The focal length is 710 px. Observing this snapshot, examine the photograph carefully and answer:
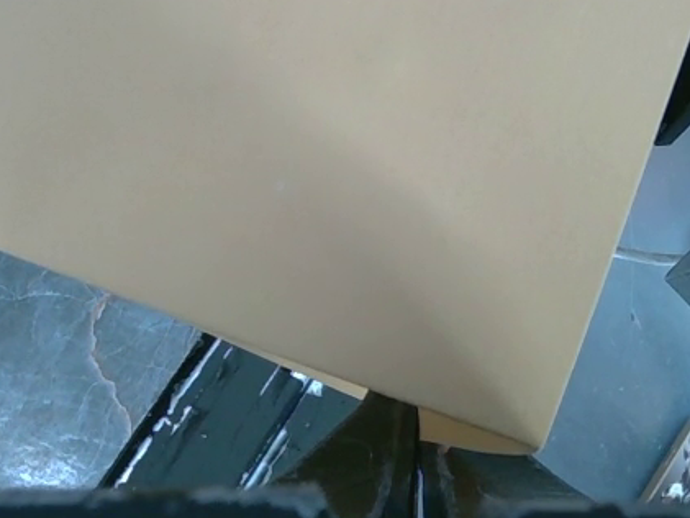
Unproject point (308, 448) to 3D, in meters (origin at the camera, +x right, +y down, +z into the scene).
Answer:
(-0.019, 0.104, 0.394)

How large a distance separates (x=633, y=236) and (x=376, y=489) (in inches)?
20.94

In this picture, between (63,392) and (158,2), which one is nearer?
(158,2)

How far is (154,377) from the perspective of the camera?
34.5 centimetres

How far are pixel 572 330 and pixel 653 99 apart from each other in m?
0.036

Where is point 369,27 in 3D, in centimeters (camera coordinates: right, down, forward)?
(0.4, -3.2, 9.9)

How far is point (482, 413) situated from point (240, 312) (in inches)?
1.45

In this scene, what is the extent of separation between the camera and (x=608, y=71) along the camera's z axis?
0.098 metres

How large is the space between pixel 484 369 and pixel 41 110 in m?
0.071

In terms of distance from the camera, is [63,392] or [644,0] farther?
[63,392]

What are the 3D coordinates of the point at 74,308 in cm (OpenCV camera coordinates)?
(-11.6, 2.2, 32.1)

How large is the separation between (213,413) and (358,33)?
29.4cm

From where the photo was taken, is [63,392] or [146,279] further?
[63,392]

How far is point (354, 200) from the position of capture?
0.326 feet

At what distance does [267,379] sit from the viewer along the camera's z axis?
378 millimetres

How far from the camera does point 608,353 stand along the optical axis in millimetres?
551

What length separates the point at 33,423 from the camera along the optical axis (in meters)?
0.318

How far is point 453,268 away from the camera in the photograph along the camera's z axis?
0.099 m

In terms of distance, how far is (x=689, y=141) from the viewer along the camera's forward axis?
57.7 centimetres

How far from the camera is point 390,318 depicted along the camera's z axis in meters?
0.100
